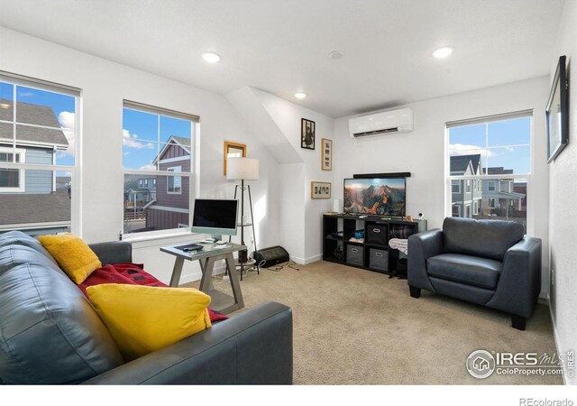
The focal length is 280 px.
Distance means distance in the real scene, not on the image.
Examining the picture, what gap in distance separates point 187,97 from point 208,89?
1.06 feet

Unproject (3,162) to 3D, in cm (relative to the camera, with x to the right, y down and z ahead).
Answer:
(-239, -34, 232)

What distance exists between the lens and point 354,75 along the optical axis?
3.08 metres

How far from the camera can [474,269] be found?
2.55 m

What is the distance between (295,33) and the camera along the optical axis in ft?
7.50

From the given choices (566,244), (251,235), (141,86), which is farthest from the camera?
(251,235)

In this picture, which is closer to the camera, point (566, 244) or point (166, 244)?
point (566, 244)

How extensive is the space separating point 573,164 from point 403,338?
1579 millimetres

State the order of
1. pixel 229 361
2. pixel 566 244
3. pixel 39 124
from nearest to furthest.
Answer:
1. pixel 229 361
2. pixel 566 244
3. pixel 39 124

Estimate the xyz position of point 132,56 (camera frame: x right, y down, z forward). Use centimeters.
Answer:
(-153, -144, 272)

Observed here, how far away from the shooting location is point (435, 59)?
2.70 m

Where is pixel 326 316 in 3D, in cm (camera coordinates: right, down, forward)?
(36, 105, 257)

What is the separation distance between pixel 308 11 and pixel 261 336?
214 centimetres

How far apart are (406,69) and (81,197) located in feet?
11.5

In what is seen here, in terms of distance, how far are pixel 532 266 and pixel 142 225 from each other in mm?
3879

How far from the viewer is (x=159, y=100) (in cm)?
319

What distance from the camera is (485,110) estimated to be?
3.39 metres

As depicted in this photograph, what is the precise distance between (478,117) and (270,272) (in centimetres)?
337

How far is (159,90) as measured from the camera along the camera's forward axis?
3.19m

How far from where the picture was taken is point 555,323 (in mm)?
2146

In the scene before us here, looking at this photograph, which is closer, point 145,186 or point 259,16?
point 259,16

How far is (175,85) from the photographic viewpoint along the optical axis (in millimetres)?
3318

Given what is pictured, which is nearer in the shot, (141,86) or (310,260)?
(141,86)
